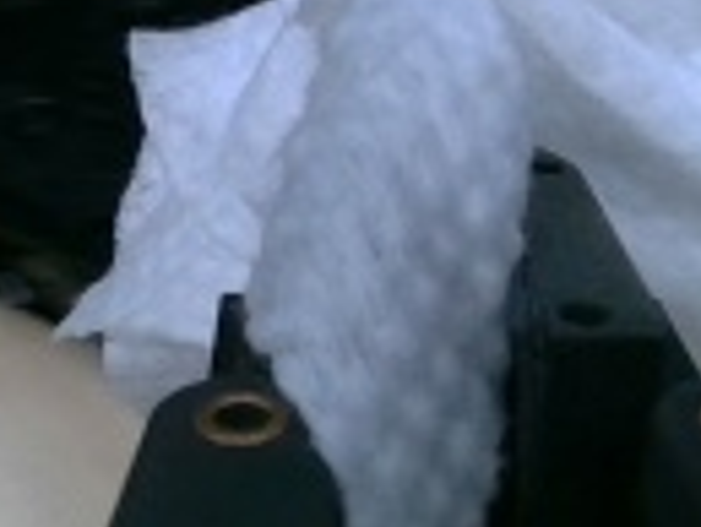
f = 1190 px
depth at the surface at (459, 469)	8.0 centimeters
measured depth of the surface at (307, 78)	9.4 centimeters
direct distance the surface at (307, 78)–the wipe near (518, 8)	1.8 centimeters
